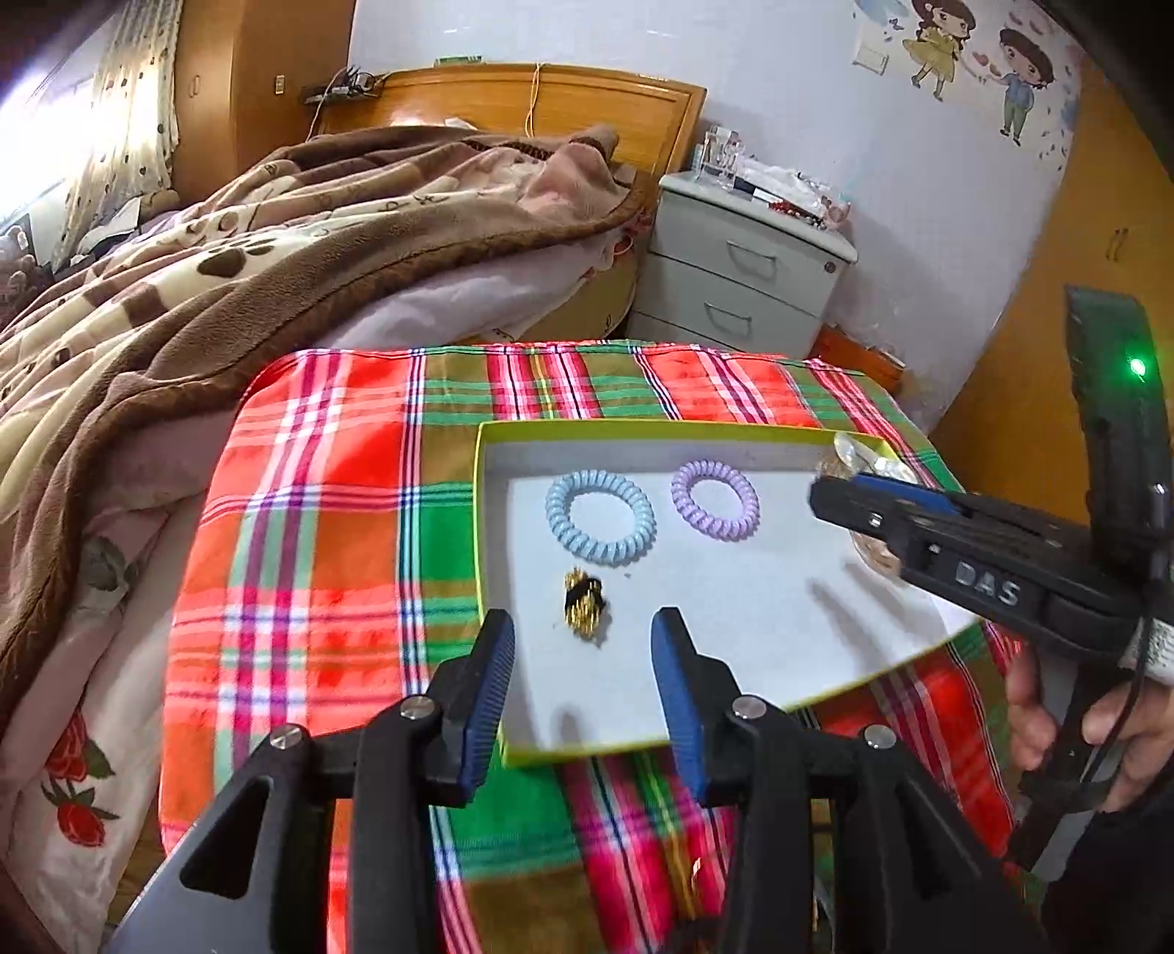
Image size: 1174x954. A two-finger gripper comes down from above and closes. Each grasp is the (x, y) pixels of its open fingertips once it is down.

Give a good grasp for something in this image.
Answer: [[539, 599], [629, 606]]

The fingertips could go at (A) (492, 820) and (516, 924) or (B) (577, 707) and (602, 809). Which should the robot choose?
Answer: B

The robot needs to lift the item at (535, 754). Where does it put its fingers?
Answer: [[576, 725], [579, 794]]

